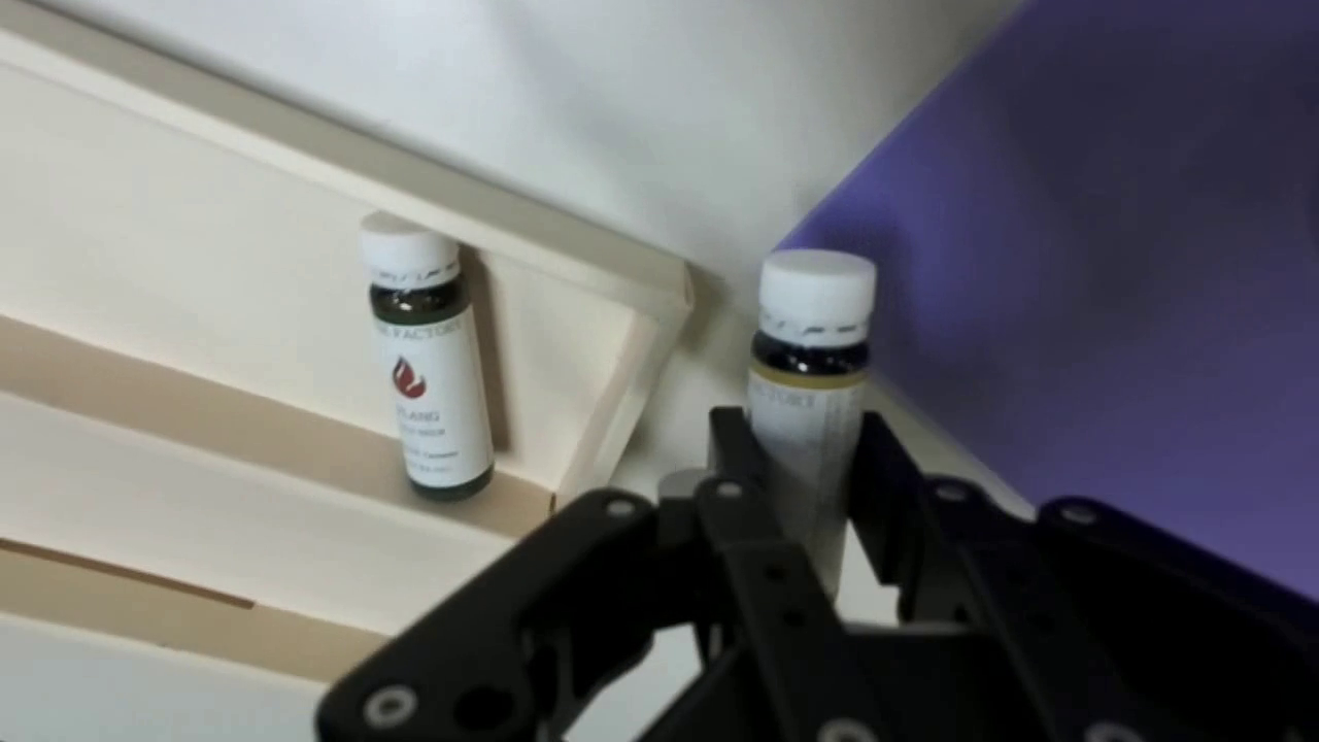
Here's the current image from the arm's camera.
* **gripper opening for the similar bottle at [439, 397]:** 23 millimeters.
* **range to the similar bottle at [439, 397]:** 190 millimeters.
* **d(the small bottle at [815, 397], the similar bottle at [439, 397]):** 95 millimeters.
